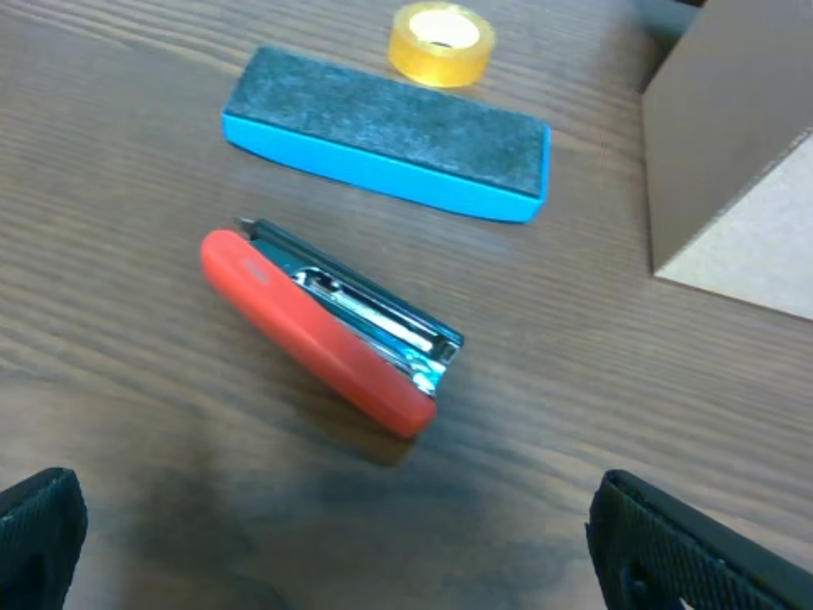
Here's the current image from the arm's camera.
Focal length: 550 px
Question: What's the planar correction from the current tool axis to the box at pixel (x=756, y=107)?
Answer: 160 millimeters to the right / 49 millimeters up

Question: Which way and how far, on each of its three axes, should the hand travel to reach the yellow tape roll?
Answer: 61 millimeters to the right / 73 millimeters up / 265 millimeters forward

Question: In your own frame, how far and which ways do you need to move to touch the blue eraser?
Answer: 26 millimeters to the right / 33 millimeters up / 177 millimeters forward

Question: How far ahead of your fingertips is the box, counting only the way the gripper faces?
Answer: 147 millimeters

